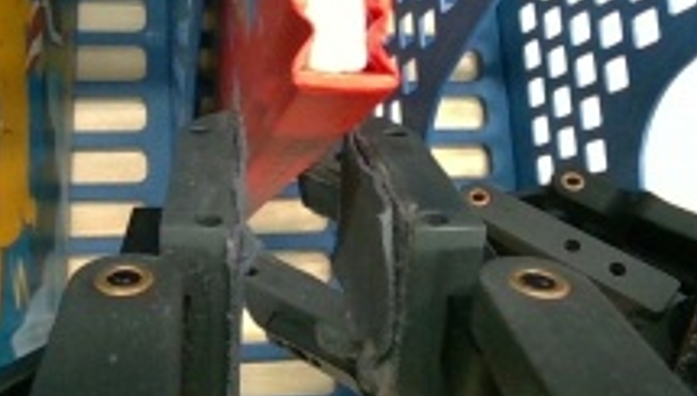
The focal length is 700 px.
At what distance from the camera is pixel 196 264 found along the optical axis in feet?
0.260

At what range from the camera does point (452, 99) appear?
35.4 centimetres

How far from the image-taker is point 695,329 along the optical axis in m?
0.151

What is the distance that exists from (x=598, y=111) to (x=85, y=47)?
0.222 metres

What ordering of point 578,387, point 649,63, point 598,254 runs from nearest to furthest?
point 578,387, point 598,254, point 649,63

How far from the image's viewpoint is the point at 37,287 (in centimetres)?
24.0

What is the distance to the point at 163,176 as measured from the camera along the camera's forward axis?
310mm

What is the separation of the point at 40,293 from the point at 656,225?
0.196 meters

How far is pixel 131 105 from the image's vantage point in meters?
0.308

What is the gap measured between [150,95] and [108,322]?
262mm

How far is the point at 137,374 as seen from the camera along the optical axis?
0.059 metres

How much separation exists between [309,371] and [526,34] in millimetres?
183

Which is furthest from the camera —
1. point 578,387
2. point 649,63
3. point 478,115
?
point 478,115

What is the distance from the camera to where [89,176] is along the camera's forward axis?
30.0 centimetres

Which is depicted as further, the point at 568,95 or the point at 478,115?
the point at 478,115

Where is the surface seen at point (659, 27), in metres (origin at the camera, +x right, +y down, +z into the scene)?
(0.107, -0.060, 0.261)

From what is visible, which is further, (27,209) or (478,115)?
(478,115)

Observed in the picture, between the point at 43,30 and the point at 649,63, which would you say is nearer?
the point at 43,30

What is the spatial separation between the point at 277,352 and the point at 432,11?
159 millimetres

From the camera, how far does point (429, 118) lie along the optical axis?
0.800 ft

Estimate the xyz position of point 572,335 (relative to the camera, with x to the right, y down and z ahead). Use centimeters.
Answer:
(2.0, 1.2, 6.9)

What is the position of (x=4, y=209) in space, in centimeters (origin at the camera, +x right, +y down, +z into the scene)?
(-10.2, 0.4, 19.7)

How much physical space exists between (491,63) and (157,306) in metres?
0.313
